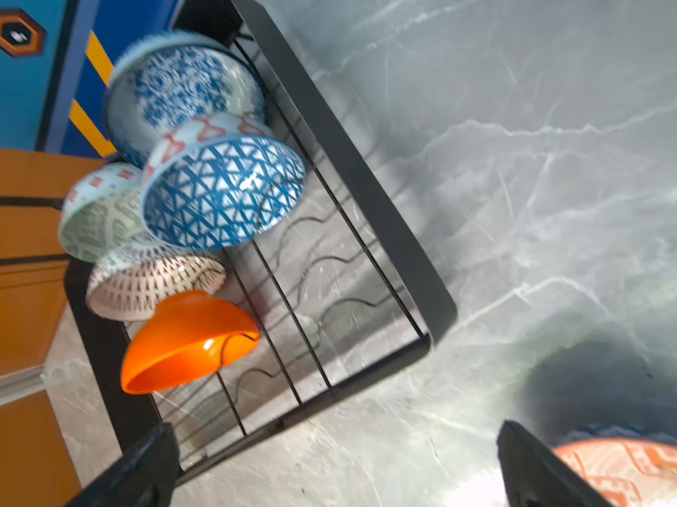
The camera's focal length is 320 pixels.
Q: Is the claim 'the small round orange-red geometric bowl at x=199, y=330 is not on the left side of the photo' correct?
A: no
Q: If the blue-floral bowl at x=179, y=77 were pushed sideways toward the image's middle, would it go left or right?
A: right
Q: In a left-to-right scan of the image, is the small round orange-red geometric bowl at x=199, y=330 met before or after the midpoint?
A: before
